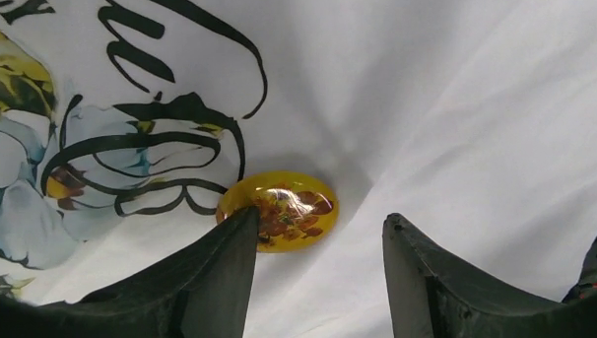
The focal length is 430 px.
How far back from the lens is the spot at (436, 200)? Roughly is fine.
about 17 cm

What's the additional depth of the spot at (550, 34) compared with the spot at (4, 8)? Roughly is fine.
about 3 cm

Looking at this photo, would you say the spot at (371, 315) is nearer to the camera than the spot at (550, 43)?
no

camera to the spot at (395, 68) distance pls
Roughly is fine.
about 13 cm

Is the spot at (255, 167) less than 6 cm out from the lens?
no

